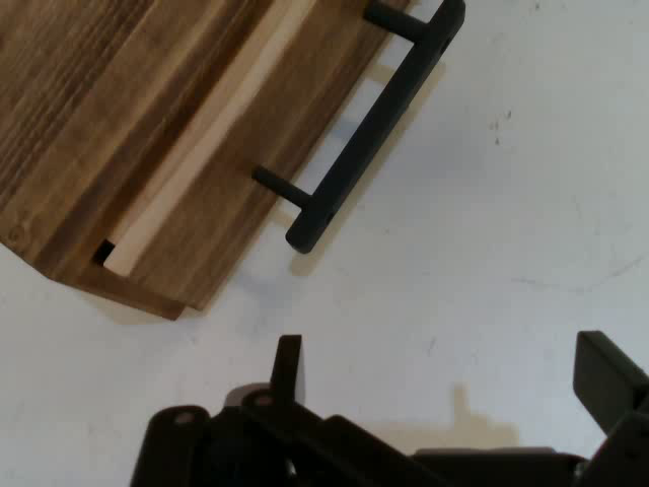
Q: distance camera the handle seen at [369, 128]
Measure in mm. Return JSON.
A: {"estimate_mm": 361}
Q: Check whether the distance from the camera to the spot at pixel [579, 315] exceeds 170 millimeters. Return JSON.
A: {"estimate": true}
Q: What margin of depth does the spot at pixel [598, 60] have over the spot at pixel [22, 210] (mm)? Return JSON.
A: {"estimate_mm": 102}
Q: Along the viewing direction, how far away is the spot at pixel [624, 343] (mm)? Return JSON.
A: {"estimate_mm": 368}
Q: In this picture, how far from the camera is the spot at pixel [63, 454] (mm)? Return JSON.
A: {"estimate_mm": 425}
Q: What is the depth value of the spot at pixel [602, 259] (mm)? Return JSON.
A: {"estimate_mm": 384}
Q: How far away does the spot at pixel [230, 69] sit from the point where this was shot (mm)? Return JSON.
A: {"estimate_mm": 334}
Q: how far between the spot at pixel [22, 210] and the handle seen at [369, 128]
Measure in mm. Return JSON.
A: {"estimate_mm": 193}
